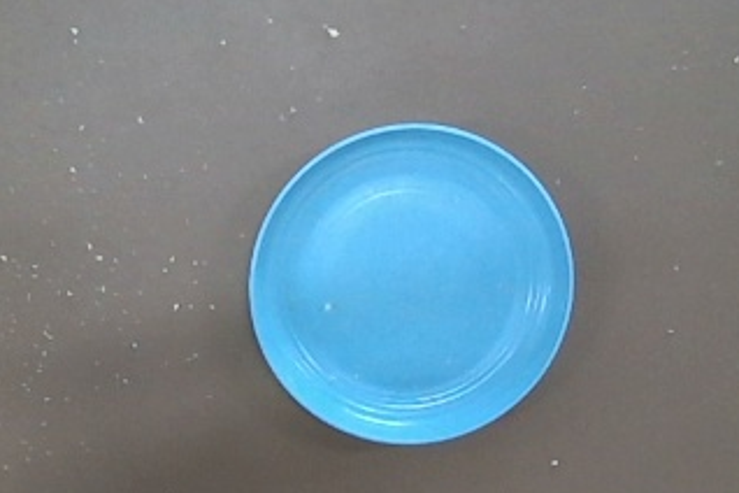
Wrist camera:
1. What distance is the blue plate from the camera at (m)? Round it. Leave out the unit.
0.56
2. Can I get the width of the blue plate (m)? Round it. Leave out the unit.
0.20
